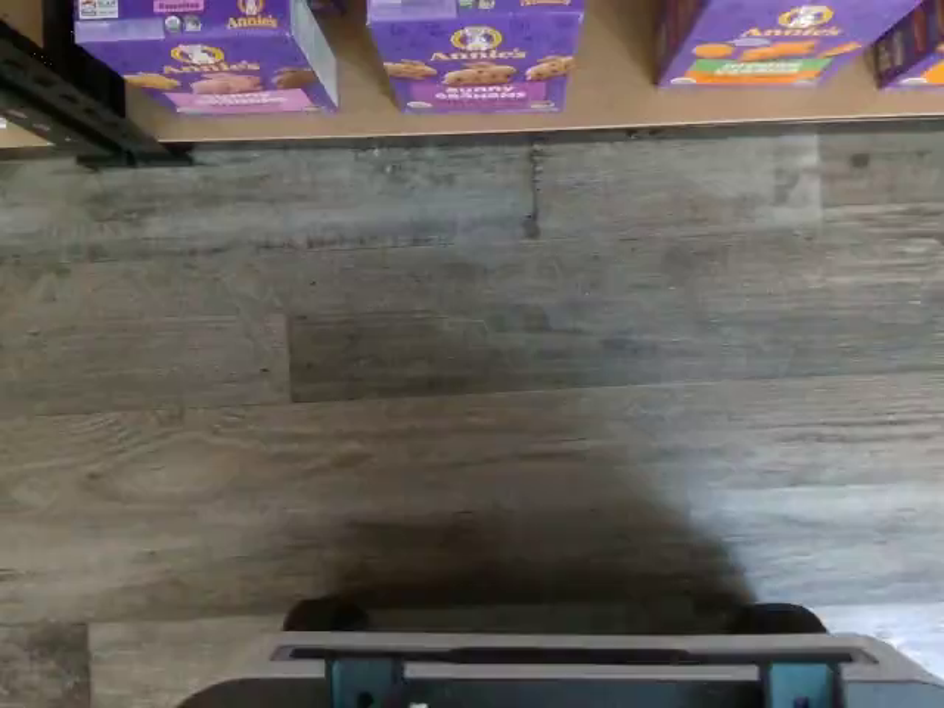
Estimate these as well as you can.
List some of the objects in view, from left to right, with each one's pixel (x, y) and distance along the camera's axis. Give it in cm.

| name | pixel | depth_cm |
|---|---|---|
| purple snack box | [192, 56] | 60.0 |
| purple snack box | [440, 56] | 62.6 |
| purple snack box | [782, 43] | 65.2 |
| purple snack box | [910, 55] | 71.1 |

